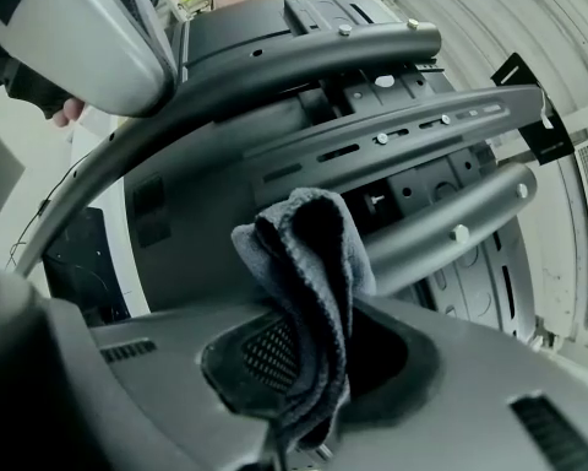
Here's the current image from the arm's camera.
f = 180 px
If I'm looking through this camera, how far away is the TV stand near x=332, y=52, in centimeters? About 12.0 cm.
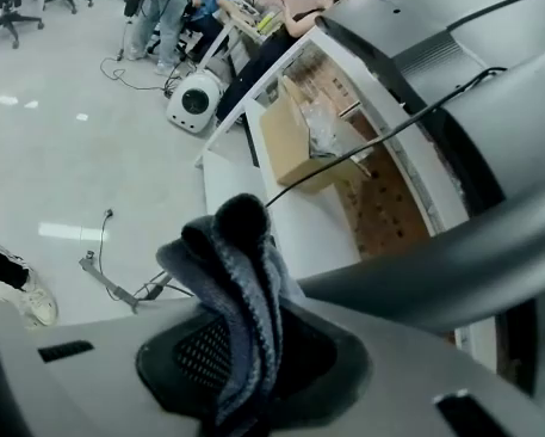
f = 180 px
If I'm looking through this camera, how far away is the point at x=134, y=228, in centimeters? About 74.1 cm.
